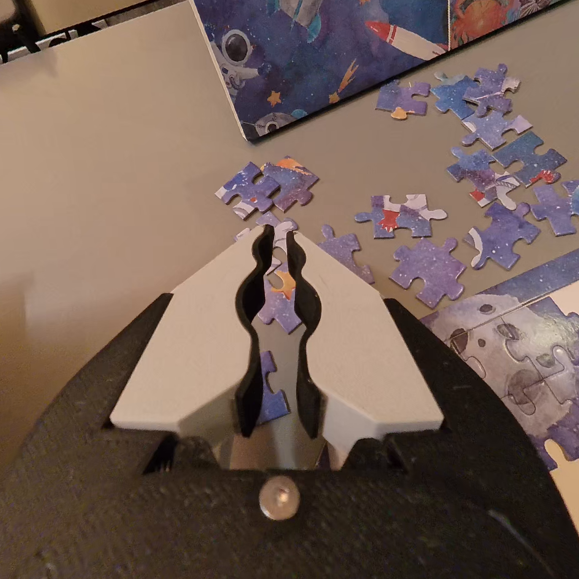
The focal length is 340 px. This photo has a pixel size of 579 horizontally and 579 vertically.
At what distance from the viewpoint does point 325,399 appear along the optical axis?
0.233ft

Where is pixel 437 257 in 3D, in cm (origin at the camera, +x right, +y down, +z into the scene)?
(7.9, -1.8, 18.3)

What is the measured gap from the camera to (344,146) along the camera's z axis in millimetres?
210

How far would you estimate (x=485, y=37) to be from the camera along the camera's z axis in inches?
8.91

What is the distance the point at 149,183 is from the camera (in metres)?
0.214

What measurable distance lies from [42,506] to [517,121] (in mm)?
271

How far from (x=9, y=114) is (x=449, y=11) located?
12.49 inches

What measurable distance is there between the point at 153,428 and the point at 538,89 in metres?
0.281

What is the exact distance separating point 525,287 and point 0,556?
206mm

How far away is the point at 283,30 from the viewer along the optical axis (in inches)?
7.08

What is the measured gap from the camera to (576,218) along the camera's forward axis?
18.3cm

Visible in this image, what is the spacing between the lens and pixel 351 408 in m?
0.069

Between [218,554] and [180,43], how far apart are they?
0.314 metres

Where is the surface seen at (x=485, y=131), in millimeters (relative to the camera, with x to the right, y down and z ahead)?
(120, -98, 203)

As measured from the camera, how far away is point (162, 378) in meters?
0.074

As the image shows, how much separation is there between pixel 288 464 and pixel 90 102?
274 mm

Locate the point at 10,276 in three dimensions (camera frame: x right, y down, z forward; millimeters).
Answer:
(-167, -9, 201)

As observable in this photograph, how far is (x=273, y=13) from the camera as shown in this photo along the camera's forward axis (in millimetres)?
174
